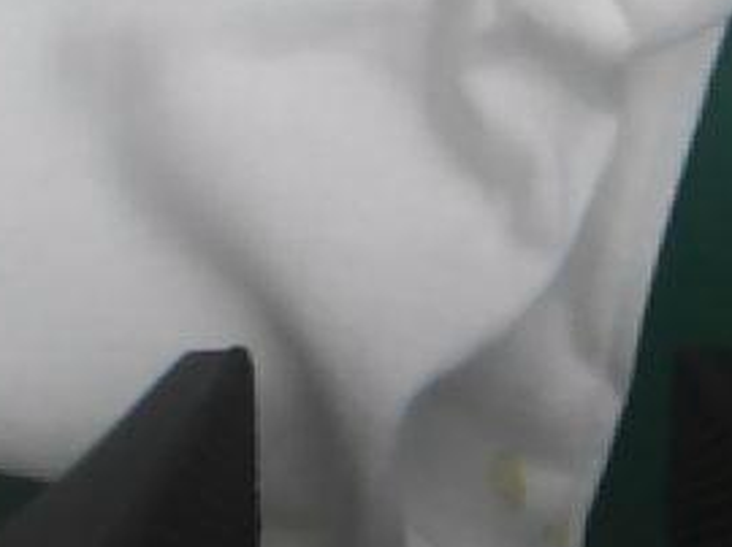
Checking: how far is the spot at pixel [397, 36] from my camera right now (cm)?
14.0 cm.

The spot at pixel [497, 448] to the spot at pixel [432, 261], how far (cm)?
2.5 cm.

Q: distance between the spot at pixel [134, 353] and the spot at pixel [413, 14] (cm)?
4.9 cm.

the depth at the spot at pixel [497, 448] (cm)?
15.0 cm.

